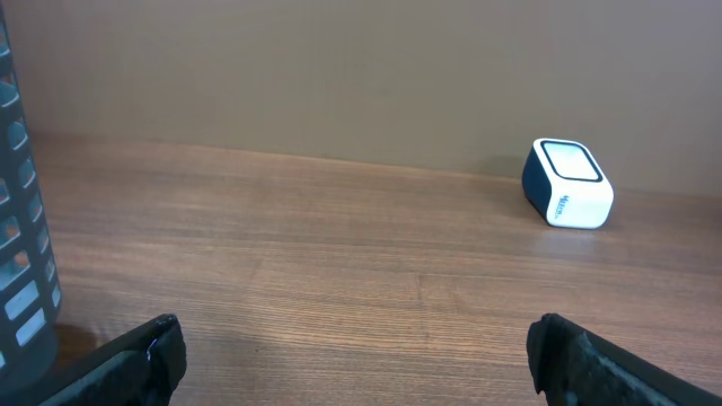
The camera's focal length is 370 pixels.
* **forward end effector travel left to the grey basket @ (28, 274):** 3.7 in
* **the grey basket left-right relation to gripper:** left
